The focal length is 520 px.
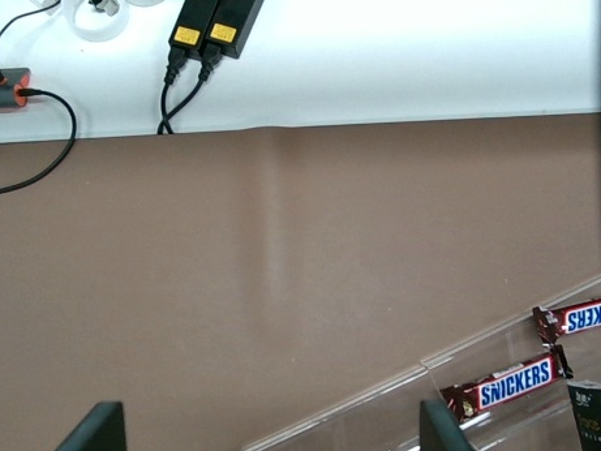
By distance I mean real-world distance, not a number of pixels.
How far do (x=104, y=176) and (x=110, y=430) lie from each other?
1.877 ft

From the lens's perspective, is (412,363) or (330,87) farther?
(330,87)

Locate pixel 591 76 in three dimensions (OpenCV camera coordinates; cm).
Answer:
(37.1, -19.1, 65.8)

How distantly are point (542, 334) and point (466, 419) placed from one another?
5.06 inches

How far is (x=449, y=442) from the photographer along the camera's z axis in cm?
11.5

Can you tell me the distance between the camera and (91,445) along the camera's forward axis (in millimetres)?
118

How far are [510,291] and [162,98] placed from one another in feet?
1.58

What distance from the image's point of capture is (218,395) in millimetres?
568

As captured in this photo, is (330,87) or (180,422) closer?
(180,422)

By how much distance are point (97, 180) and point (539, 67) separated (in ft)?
1.90

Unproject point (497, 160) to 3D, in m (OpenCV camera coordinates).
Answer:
(0.250, -0.082, 0.654)

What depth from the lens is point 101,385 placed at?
575 millimetres

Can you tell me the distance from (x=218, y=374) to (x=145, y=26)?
0.45 metres

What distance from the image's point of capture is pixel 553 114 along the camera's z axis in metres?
0.68

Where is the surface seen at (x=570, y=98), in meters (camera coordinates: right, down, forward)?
(0.348, -0.164, 0.665)

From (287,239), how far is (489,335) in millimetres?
255

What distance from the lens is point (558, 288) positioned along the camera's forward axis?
58.7cm

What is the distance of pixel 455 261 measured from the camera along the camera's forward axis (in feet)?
1.98

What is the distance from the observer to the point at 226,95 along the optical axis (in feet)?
2.19

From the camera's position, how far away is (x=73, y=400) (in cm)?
57.3

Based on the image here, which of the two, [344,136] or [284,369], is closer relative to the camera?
[284,369]
